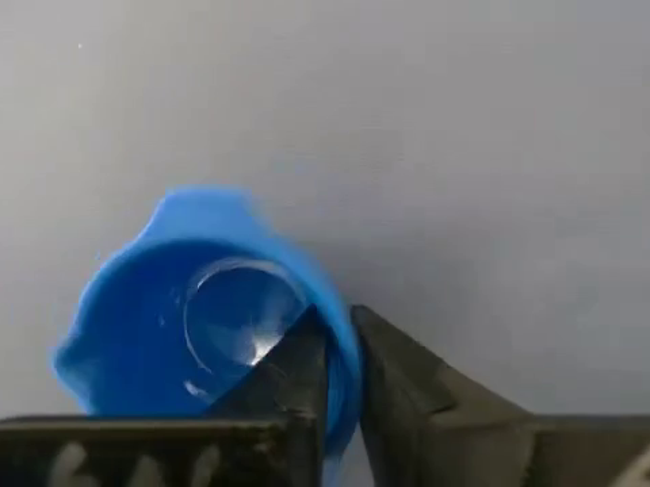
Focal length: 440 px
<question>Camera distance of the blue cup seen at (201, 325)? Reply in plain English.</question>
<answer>Seen from the camera, the blue cup seen at (201, 325) lies at a depth of 4.8 inches.</answer>
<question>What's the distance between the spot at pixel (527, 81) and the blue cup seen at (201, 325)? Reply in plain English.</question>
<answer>The distance from the spot at pixel (527, 81) to the blue cup seen at (201, 325) is 4.1 inches.</answer>
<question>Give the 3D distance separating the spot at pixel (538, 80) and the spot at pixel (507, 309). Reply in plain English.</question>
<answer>The Euclidean distance from the spot at pixel (538, 80) to the spot at pixel (507, 309) measures 2.2 inches.</answer>
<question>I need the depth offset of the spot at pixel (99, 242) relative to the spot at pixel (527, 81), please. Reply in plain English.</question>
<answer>The depth offset of the spot at pixel (99, 242) relative to the spot at pixel (527, 81) is 0.8 inches.</answer>
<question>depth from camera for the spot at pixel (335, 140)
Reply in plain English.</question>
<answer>The estimated depth of the spot at pixel (335, 140) from the camera is 4.5 inches.</answer>
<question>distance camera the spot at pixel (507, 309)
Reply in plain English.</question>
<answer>In camera coordinates, the spot at pixel (507, 309) has a depth of 4.5 inches.</answer>
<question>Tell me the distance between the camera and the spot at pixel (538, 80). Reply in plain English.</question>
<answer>In camera coordinates, the spot at pixel (538, 80) has a depth of 4.2 inches.</answer>
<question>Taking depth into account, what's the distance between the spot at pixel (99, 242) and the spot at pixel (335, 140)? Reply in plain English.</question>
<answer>The spot at pixel (335, 140) lies at a distance from the spot at pixel (99, 242) of about 3.0 inches.</answer>
